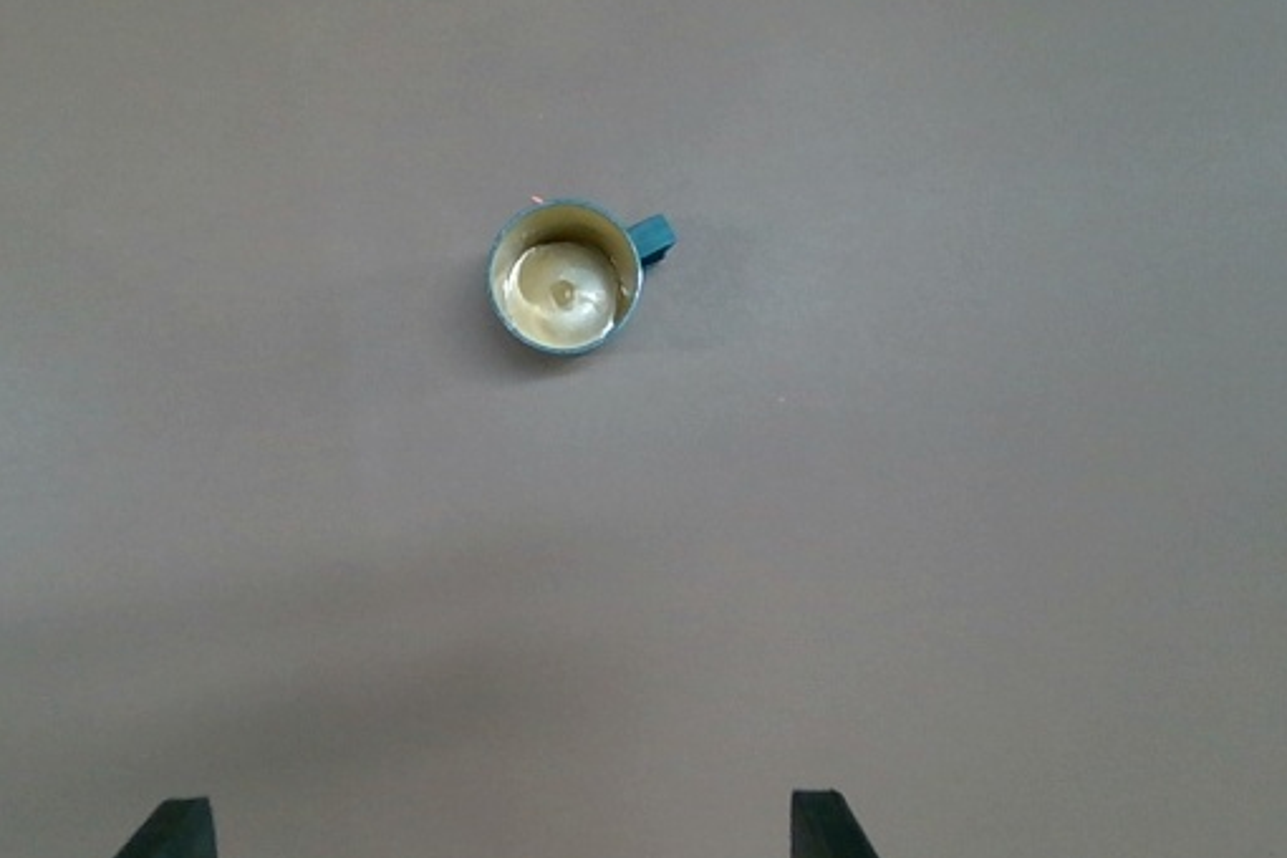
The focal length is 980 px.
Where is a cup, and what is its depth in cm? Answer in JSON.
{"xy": [566, 263], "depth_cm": 60.2}
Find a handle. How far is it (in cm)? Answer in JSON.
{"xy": [649, 235], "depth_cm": 57.8}
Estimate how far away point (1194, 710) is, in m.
0.62
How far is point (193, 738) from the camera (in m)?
0.63
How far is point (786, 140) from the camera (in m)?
0.60
